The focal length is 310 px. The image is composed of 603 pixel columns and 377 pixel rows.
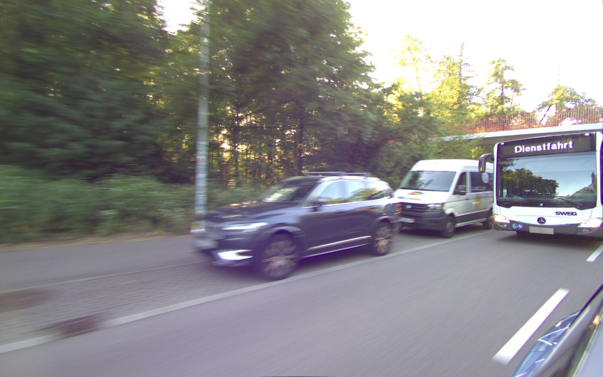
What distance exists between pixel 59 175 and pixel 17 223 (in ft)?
6.10

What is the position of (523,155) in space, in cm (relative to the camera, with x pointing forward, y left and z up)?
(914, -662, 83)

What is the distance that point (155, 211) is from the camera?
28.3 feet

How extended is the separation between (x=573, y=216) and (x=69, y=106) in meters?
14.1

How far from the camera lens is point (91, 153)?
8435 millimetres

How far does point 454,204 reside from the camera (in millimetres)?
9817

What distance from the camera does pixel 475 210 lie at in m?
10.9

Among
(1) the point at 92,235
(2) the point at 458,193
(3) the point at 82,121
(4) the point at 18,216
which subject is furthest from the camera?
(2) the point at 458,193

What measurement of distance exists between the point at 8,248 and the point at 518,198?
12541mm

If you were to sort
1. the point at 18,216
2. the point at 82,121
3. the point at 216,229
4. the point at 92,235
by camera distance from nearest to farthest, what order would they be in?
1. the point at 216,229
2. the point at 18,216
3. the point at 92,235
4. the point at 82,121

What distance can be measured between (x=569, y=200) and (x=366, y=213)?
593 centimetres

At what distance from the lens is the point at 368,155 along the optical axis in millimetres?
15330

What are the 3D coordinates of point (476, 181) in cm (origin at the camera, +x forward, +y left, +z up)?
(1107, -636, 12)

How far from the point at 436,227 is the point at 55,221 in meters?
10.0

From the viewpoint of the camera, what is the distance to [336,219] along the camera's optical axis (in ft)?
19.8

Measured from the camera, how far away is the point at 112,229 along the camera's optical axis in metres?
7.84

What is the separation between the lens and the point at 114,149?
8.40 metres

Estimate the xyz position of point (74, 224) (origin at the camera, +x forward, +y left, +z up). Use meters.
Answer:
(7.10, 5.08, -0.88)

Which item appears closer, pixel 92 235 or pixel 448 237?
pixel 92 235

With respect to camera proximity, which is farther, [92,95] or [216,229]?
[92,95]

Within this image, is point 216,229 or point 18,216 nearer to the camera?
point 216,229

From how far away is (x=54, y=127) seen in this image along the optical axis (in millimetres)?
7826

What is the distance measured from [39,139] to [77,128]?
2.89ft
